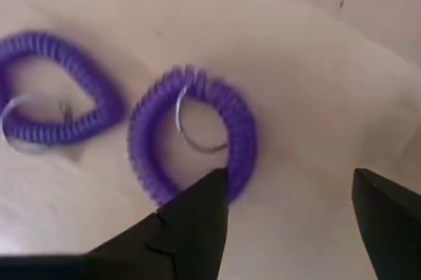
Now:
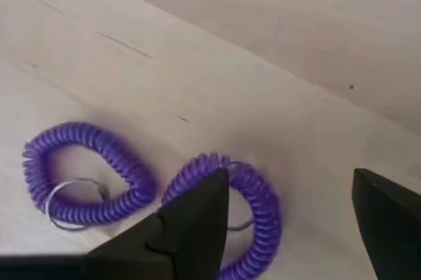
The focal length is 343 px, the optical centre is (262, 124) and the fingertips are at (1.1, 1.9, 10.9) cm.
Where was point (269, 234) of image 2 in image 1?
[244, 158]
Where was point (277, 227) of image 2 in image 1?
[253, 152]
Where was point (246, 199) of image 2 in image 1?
[223, 119]
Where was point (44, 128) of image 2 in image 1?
[0, 36]
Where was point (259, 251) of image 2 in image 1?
[232, 175]
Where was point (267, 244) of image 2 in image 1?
[241, 170]
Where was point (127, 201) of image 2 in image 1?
[93, 121]
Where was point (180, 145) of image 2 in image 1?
[151, 61]
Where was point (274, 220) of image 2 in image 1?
[249, 143]
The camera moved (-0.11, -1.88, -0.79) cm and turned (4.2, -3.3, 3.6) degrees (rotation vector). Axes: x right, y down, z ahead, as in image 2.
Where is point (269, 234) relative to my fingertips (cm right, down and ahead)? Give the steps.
In image 1: (244, 158)
Lens distortion: small
Without the rotation = (244, 158) rotated by (-4.2, 3.3, -3.6) degrees = (267, 184)
Parallax in y = 184 − 234 = -50 px
Pixels from centre = 184 − 124 = 60 px
Depth = (focal length × move down − pixels from centre × move ahead) / parallax = (343 × (-1.88) − 60 × (-0.79)) / (-50) = (-644.84 − (-47.4)) / (-50) = -597.44 / (-50) = 11.9 cm
Right of the camera = (x − centre x) × depth / focal length = (269 − 262) × 11.9 / 343 = 0.2 cm
Down from the camera = (y − centre y) × depth / focal length = (234 − 124) × 11.9 / 343 = 3.8 cm
From the fingertips = (right, down, depth) − fingertips = (0.2, 3.8, 11.9) − (1.1, 1.9, 10.9) = (-0.9, 1.9, 1.0) cm
Between the fingers? no
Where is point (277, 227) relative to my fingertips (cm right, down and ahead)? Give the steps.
In image 1: (253, 152)
Lens distortion: small
Without the rotation = (253, 152) rotated by (-4.2, 3.3, -3.6) degrees = (275, 177)
Parallax in y = 177 − 227 = -50 px
Pixels from centre = 177 − 124 = 53 px
Depth = (focal length × move down − pixels from centre × move ahead) / parallax = (343 × (-1.88) − 53 × (-0.79)) / (-50) = (-644.84 − (-41.87)) / (-50) = -602.97 / (-50) = 12.1 cm
Right of the camera = (x − centre x) × depth / focal length = (277 − 262) × 12.1 / 343 = 0.5 cm
Down from the camera = (y − centre y) × depth / focal length = (227 − 124) × 12.1 / 343 = 3.6 cm
From the fingertips = (right, down, depth) − fingertips = (0.5, 3.6, 12.1) − (1.1, 1.9, 10.9) = (-0.6, 1.7, 1.2) cm
Between the fingers? no
